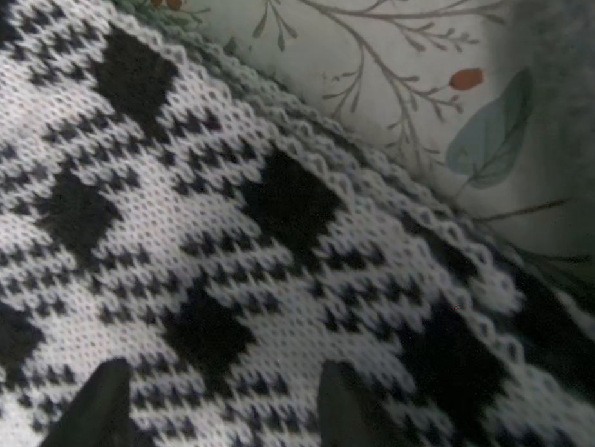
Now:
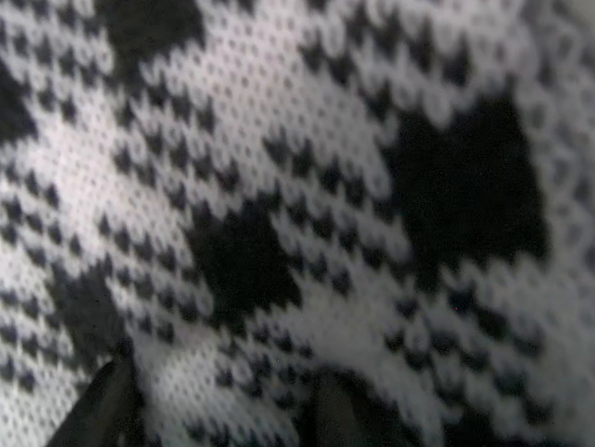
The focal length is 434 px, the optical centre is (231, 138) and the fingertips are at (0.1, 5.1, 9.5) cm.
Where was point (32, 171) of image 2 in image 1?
[50, 367]
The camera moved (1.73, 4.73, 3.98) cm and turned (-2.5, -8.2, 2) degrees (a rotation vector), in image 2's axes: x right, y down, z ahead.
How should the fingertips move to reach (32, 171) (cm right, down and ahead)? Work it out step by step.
In image 1: (50, 367)
Lens distortion: small, but non-square pixels can throw off triangulation
Depth ≈ 9.3 cm
Right of the camera = (x - centre x) × depth / focal length = (32 - 231) × 9.3 / 434 = -4.3 cm
Down from the camera = (y - centre y) × depth / focal length = (171 - 138) × 9.3 / 434 = 0.7 cm
From the fingertips = (right, down, depth) - fingertips = (-4.3, 0.7, 9.3) - (0.1, 5.1, 9.5) = (-4.4, -4.4, -0.2) cm
Between the fingers? no
